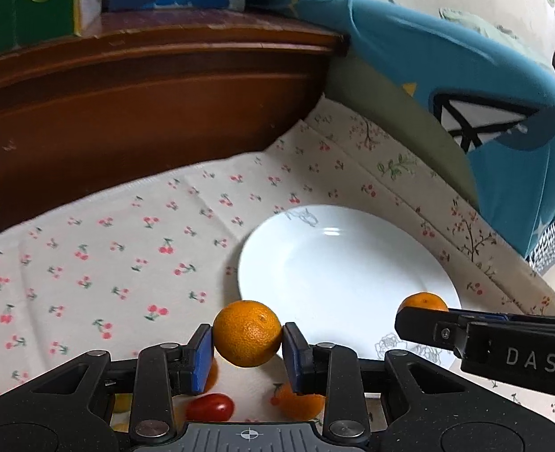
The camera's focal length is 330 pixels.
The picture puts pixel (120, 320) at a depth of 0.221 m.
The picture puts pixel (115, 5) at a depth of 0.423 m.
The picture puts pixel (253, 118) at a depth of 0.403 m.
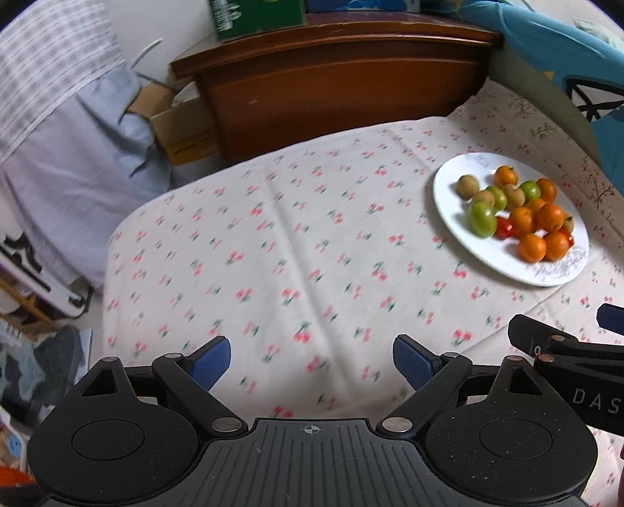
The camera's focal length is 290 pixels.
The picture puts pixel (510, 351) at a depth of 0.193 m.
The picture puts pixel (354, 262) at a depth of 0.266 m.
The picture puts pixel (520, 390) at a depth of 0.072 m.
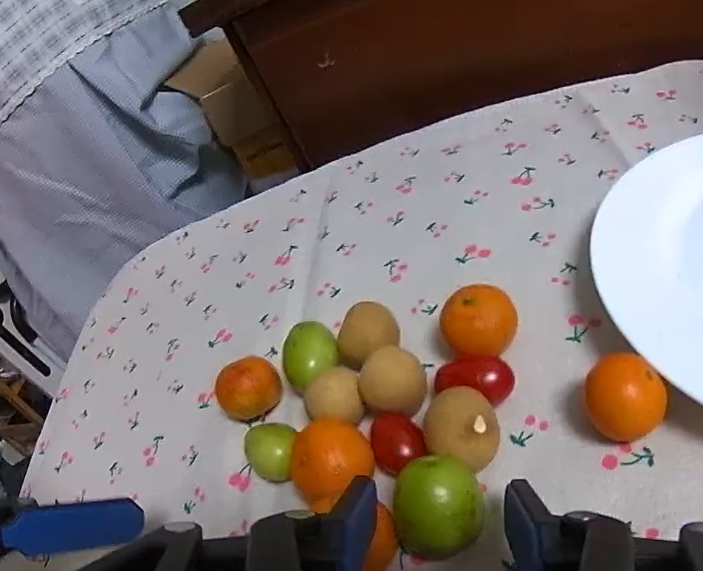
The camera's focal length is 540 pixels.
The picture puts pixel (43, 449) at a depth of 0.331 m.
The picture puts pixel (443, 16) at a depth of 0.376 m.
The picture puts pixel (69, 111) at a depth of 0.562 m.
